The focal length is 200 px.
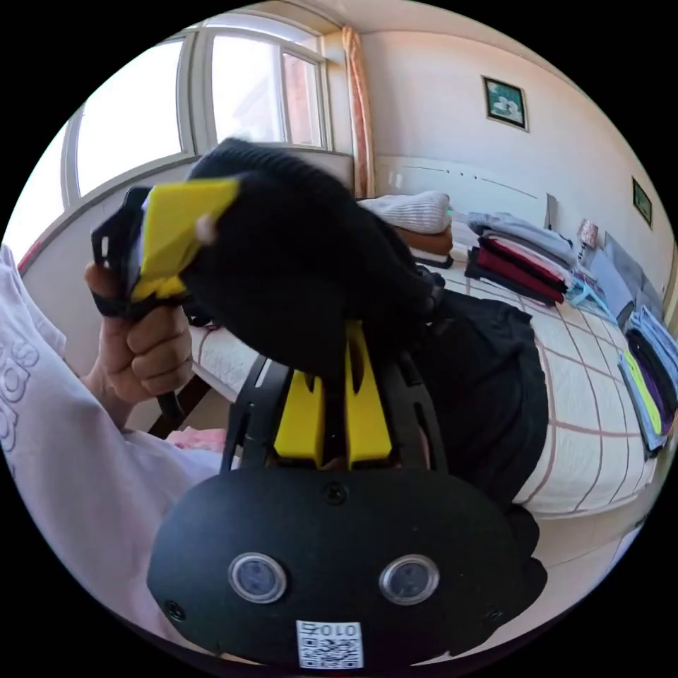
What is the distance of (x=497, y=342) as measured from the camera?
1.031 feet

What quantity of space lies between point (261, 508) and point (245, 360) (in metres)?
0.372

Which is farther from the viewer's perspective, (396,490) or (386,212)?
(386,212)

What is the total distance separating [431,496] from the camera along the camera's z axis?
0.139 feet

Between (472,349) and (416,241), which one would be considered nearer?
(472,349)

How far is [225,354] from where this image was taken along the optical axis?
1.279 feet

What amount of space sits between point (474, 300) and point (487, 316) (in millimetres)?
61

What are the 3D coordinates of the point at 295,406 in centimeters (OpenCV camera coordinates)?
(-1.7, 2.3, 7.4)

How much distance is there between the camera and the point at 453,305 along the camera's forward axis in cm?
40.3

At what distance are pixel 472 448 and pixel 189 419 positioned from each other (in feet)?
4.310

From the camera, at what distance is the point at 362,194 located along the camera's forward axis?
1615 millimetres

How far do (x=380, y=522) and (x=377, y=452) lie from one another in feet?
0.079

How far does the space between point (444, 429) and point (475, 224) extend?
56.3 centimetres

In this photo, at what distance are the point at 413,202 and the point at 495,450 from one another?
64.7 centimetres

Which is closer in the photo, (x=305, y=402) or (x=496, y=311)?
(x=305, y=402)

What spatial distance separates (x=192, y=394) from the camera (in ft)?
3.091

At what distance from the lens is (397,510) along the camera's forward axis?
41 mm

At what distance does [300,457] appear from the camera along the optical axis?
5.9 centimetres

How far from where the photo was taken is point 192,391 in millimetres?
939

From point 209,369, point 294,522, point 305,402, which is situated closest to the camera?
point 294,522

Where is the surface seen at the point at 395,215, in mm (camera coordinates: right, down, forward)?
(174, -400, 514)

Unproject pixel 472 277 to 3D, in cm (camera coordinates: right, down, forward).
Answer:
(42.3, -21.9, 52.3)

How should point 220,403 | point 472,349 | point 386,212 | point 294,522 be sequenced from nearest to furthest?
1. point 294,522
2. point 472,349
3. point 386,212
4. point 220,403
